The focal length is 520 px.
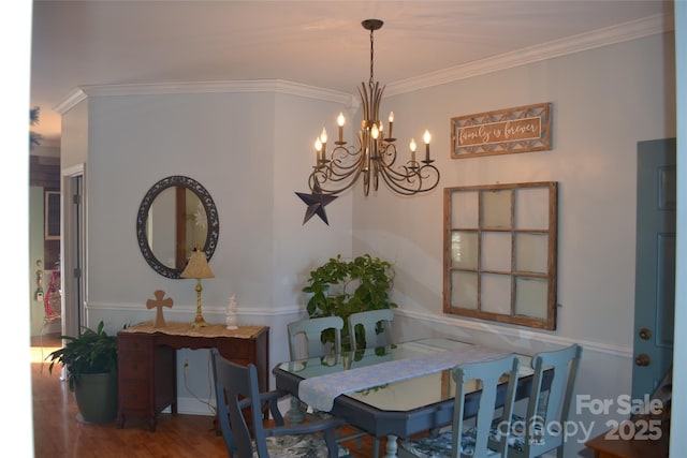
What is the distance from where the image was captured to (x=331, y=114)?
4312mm

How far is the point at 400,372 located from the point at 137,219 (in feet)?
8.37

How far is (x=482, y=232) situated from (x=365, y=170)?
1.33 meters

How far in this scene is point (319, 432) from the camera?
2.85m

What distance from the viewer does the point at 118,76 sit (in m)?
3.78

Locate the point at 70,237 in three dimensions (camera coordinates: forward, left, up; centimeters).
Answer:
(457, 242, -8)

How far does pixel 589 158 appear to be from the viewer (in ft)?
9.68

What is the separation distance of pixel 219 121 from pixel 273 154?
0.50 meters

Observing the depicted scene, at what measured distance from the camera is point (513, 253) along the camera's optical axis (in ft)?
10.8

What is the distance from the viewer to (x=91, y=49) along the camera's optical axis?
124 inches

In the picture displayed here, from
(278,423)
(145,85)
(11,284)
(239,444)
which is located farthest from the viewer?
(145,85)

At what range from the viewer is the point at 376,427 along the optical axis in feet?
7.00

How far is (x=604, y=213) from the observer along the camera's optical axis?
2877mm

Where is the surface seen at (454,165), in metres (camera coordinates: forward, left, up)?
(3.65, -0.79, 0.45)

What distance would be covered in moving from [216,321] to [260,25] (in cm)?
230

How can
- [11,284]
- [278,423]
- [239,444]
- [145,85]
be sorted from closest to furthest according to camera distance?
1. [11,284]
2. [239,444]
3. [278,423]
4. [145,85]

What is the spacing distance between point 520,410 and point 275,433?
175 cm

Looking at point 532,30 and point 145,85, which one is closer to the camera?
point 532,30

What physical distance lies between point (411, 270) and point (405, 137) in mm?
1040

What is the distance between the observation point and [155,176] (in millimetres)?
4105

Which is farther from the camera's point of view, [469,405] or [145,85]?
[145,85]

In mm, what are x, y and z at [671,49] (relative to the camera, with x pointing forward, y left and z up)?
(2617, -1665, 910)

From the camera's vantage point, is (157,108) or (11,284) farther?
(157,108)
